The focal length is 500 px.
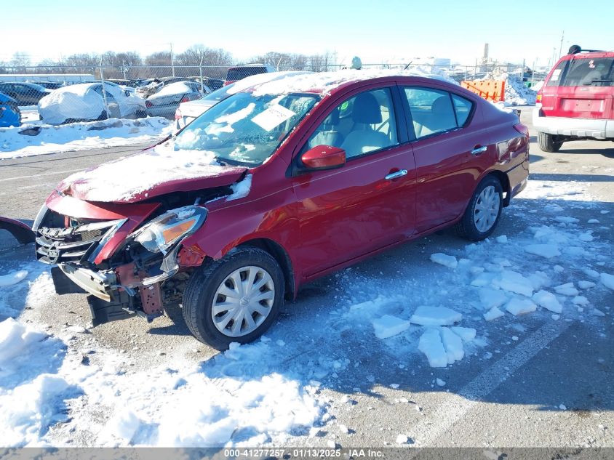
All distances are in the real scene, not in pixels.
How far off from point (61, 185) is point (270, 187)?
1632 mm

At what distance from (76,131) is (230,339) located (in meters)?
13.2

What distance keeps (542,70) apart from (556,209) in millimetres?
37371

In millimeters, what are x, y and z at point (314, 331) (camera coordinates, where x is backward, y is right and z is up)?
(-3553, 55, -731)

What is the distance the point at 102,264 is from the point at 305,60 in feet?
72.0

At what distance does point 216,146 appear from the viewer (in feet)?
13.0

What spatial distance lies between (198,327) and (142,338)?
0.65 m

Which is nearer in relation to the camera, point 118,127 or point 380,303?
point 380,303

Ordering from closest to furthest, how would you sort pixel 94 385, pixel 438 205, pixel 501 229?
pixel 94 385
pixel 438 205
pixel 501 229

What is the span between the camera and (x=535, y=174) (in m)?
8.49

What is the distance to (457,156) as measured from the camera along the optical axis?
180 inches

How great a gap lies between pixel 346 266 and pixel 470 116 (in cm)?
211

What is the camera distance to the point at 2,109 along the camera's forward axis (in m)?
14.2

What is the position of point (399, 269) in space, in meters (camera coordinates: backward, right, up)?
(-4.55, 0.85, -0.36)

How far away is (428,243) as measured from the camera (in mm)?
5210

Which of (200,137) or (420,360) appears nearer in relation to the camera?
(420,360)

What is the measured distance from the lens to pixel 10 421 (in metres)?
2.64

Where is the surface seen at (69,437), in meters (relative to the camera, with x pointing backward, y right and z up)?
(-2.57, -1.23, -1.08)

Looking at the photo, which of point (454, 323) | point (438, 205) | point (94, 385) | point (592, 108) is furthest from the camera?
point (592, 108)

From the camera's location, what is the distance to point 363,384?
9.84 ft

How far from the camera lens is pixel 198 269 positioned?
10.3 ft

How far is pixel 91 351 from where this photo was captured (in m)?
3.37
